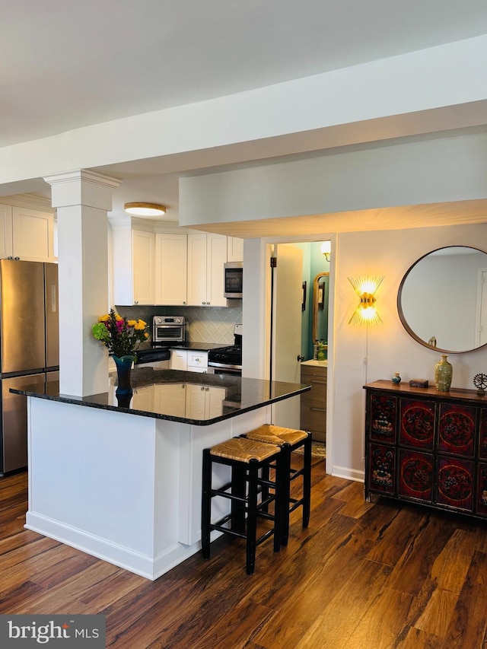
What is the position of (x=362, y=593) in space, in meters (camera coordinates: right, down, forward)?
(0.61, 1.39, 2.51)

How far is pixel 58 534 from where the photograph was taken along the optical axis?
9.89 ft

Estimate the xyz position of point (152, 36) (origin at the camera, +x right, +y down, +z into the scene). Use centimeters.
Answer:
(-34, -108, 182)

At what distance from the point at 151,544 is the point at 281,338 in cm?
257

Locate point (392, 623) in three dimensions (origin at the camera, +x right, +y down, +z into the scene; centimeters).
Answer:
(69, 139, 227)

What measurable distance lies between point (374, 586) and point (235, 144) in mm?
2383

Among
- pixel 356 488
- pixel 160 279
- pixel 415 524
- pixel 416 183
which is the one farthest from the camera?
pixel 160 279

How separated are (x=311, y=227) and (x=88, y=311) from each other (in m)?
1.79

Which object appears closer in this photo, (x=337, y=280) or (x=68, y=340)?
(x=68, y=340)

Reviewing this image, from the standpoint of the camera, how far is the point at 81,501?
115 inches

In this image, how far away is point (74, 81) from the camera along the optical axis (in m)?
2.22

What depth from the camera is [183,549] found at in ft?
9.14

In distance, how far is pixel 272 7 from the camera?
5.32 ft

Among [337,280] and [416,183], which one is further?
[337,280]

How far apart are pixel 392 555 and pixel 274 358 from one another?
2140 millimetres

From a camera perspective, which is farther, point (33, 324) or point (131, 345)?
point (33, 324)

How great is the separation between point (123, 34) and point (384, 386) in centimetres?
280

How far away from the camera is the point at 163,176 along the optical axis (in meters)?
3.70

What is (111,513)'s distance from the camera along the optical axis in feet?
9.12

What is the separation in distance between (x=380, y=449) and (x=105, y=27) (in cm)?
310

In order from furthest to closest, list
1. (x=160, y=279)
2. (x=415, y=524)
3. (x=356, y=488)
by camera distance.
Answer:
(x=160, y=279) → (x=356, y=488) → (x=415, y=524)

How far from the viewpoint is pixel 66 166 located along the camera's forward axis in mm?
2951

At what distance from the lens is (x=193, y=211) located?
3631 mm
